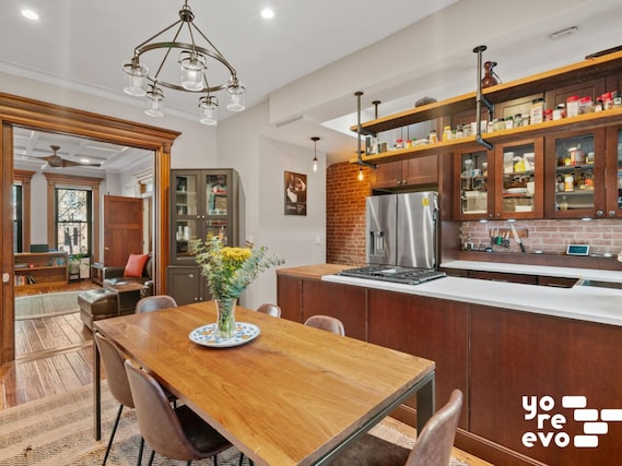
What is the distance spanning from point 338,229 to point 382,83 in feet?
10.1

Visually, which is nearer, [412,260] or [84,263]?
[412,260]

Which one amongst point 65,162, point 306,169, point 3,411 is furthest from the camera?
point 65,162

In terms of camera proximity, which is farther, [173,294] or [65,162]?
[65,162]

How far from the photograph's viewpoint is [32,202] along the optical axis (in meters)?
6.86

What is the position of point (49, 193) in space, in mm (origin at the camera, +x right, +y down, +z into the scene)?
(-5925, -894, 7051)

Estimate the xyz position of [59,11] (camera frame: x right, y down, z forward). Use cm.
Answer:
(-172, -152, 213)

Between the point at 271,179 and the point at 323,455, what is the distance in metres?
3.40

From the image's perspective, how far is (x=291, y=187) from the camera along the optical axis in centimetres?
417

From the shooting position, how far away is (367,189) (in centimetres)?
506

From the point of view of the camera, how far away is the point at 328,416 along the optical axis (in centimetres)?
92

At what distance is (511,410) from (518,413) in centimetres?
3

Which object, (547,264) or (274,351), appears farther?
(547,264)

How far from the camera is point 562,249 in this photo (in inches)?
135

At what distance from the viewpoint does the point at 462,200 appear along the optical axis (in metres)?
3.86

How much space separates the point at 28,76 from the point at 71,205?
5710mm

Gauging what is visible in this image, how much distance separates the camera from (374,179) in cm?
447

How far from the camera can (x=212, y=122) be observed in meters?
2.22

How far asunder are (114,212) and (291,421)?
6681mm

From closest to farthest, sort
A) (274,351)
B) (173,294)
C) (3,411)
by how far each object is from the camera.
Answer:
(274,351)
(3,411)
(173,294)

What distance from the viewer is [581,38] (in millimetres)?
2067

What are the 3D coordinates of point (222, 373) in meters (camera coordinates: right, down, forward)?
(-0.33, 0.53, 1.19)

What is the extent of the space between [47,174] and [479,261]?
8.64 meters
